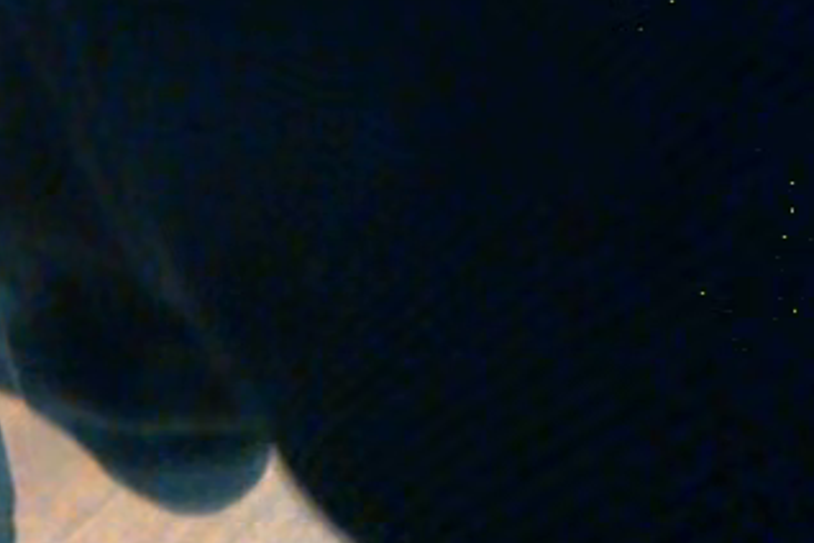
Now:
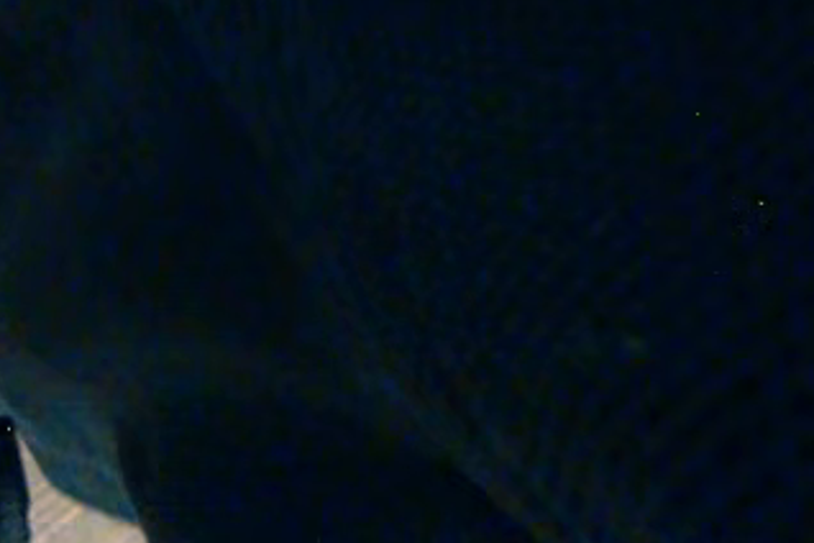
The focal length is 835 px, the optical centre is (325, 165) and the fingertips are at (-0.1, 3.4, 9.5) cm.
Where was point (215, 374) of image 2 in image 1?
[72, 251]
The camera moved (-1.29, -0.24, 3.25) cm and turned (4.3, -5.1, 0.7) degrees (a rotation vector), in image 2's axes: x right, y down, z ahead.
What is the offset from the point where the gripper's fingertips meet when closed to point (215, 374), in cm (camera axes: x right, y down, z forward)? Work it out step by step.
Same point in image 1: (72, 251)
Lens distortion: small
Without the rotation = (72, 251) rotated by (-4.3, 5.1, -0.7) degrees = (150, 315)
Shift in x = 150 - 215 = -65 px
Pixels from centre = 150 - 325 = -175 px
Depth = (focal length * move right - pixels from centre * move ahead) / shift = (835 * (-1.29) - (-175) * 3.25) / (-65) = (-1077.15 - (-568.75)) / (-65) = -508.4 / (-65) = 7.8 cm
Right of the camera = (x - centre x) * depth / focal length = (215 - 325) * 7.8 / 835 = -1.0 cm
Down from the camera = (y - centre y) * depth / focal length = (374 - 165) * 7.8 / 835 = 2.0 cm
From the fingertips = (right, down, depth) - fingertips = (-1.0, 2.0, 7.8) - (-0.1, 3.4, 9.5) = (-0.9, -1.4, -1.7) cm
Would the fingertips close on that exact spot? no
